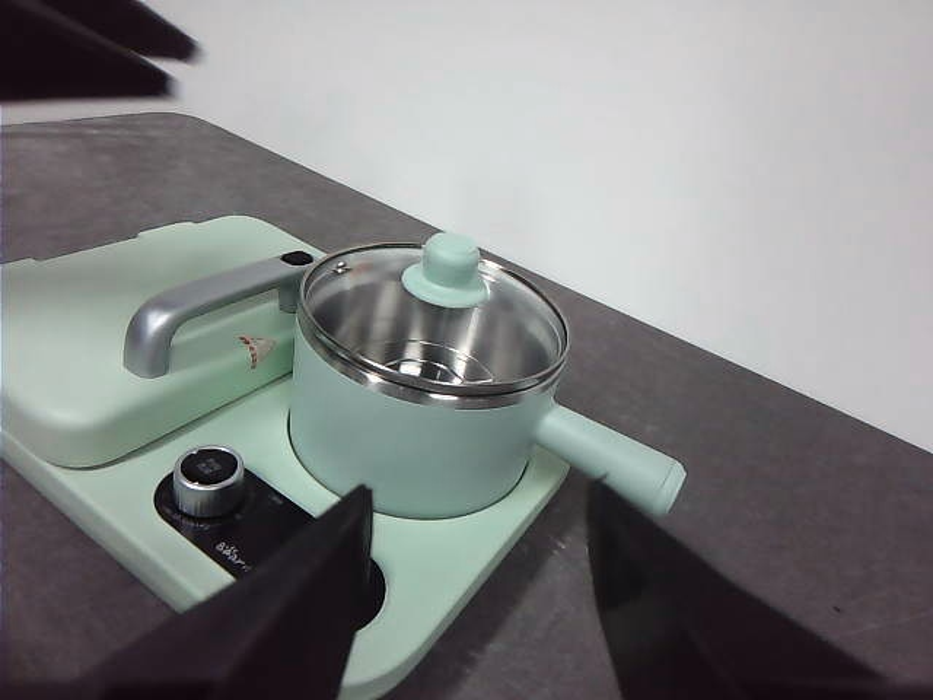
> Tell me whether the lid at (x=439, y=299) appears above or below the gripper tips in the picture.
above
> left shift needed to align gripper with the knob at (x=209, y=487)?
yes
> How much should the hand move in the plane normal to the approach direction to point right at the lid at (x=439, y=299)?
left: 21 mm / down: 31 mm
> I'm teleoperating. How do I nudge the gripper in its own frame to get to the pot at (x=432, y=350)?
left: 31 mm / down: 86 mm / forward: 298 mm
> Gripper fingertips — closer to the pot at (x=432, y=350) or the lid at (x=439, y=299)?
the lid
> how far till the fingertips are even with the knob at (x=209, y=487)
173 mm
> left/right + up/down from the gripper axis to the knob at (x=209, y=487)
left: 132 mm / down: 109 mm
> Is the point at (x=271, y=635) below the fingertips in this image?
yes
